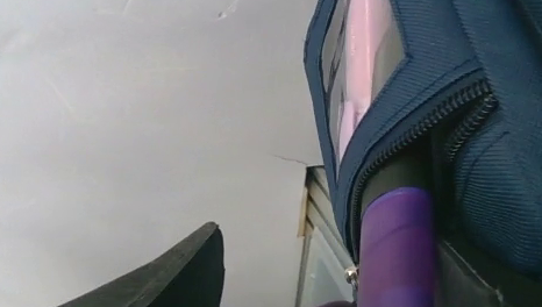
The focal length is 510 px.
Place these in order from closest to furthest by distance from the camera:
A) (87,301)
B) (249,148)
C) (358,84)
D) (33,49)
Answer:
(87,301)
(358,84)
(33,49)
(249,148)

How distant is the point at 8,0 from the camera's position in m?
0.462

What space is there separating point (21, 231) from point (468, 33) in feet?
1.791

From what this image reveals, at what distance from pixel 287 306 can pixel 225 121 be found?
286 mm

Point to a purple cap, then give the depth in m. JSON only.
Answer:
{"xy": [396, 263], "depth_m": 0.113}

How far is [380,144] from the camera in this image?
132 millimetres

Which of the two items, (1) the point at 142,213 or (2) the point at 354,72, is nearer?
(2) the point at 354,72

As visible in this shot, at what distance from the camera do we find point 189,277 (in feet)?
0.378

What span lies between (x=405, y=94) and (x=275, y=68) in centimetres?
42.2

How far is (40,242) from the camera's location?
0.562 m

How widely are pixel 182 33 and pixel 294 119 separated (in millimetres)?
152

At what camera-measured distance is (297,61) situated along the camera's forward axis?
543 millimetres

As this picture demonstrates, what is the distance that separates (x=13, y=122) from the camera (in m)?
0.505

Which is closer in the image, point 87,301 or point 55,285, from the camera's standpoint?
point 87,301

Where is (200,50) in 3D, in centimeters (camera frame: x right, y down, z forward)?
(-6.8, -10.2, 51.6)

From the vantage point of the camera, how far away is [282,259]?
2.137 feet

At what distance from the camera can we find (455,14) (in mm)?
119

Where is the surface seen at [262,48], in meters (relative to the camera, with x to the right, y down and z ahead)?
(-0.007, -0.108, 0.529)
